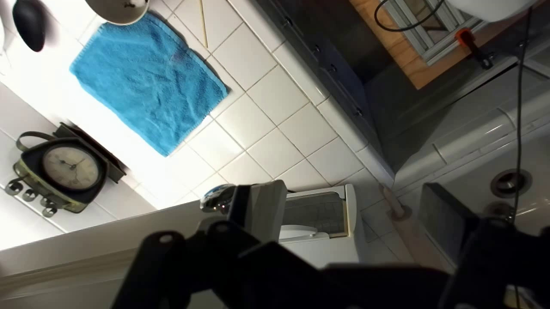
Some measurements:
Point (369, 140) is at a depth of 30.9 inches.
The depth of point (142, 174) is 36.4 inches.
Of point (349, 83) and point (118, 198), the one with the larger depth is point (349, 83).
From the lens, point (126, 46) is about 28.0 inches away.
